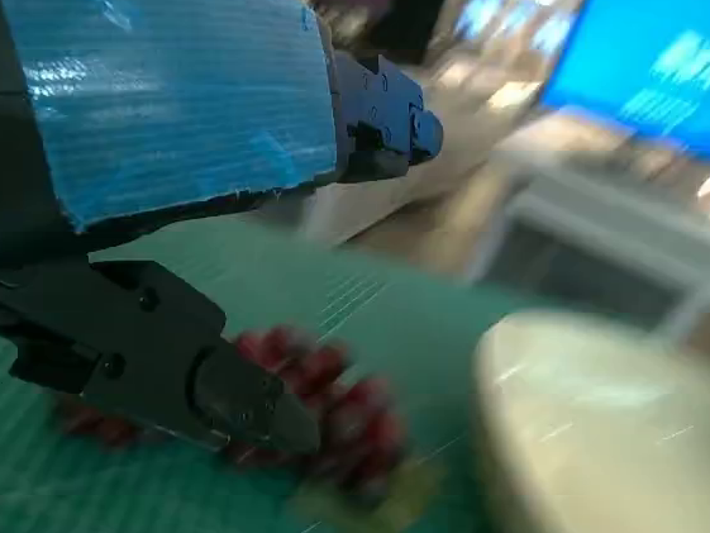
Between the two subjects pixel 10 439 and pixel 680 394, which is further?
pixel 680 394

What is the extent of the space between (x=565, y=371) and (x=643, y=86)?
109.6 cm

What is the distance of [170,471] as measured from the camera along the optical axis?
0.213 meters

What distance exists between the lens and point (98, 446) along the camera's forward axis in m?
0.211

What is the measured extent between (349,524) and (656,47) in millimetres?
1304

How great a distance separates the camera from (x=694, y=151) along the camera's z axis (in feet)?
3.924

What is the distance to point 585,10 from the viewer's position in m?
1.156

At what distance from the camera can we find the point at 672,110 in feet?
3.860

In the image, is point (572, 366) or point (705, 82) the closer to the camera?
point (572, 366)

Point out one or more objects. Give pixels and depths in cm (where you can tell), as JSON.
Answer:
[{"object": "plate", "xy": [613, 450]}, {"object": "blurred grapes", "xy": [322, 399], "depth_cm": 22.1}]

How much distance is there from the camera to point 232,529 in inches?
7.88

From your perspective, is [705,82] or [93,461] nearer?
[93,461]

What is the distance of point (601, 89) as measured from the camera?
1.204 meters

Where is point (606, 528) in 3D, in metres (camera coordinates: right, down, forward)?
(0.140, 0.146, 0.273)

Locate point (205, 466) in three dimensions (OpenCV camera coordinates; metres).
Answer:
(-0.068, 0.091, 0.221)

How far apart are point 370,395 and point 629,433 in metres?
0.230

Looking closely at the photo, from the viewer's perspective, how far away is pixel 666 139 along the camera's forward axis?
1202 millimetres

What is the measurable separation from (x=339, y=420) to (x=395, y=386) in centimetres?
12.6
